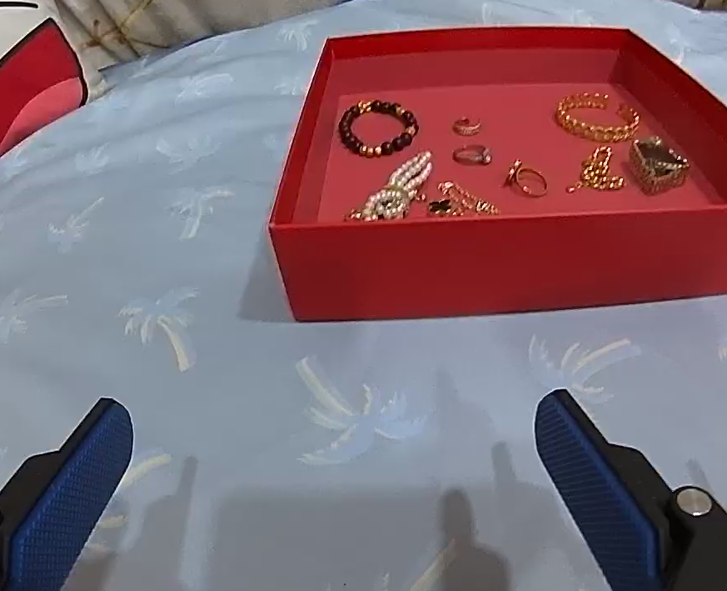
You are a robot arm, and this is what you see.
What's the range from the camera to point (688,248)? (in cm)
Its depth is about 17.5 centimeters.

What's the range from the camera to point (420,98)? (in cm)
Its depth is about 35.6 centimeters.

What's the range from the camera to point (657,134)? (in cm)
Its depth is about 29.4 centimeters.

What's the range from the camera to point (485,124)? (in cm)
Its depth is about 32.2 centimeters.

